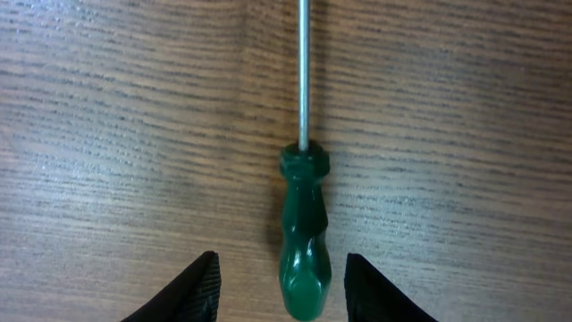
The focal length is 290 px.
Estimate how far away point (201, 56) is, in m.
0.083
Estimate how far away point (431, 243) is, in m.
0.117
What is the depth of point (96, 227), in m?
0.112
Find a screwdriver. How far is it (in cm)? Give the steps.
Pixel: (305, 275)
Edges: (280, 160), (328, 160)
Size in the image = 328 - 280 = 48 px
Actual size ≈ 1.5 cm
Distance from the camera = focal length · actual size / size in the image = 290 · 1.5 / 48 = 9.1 cm
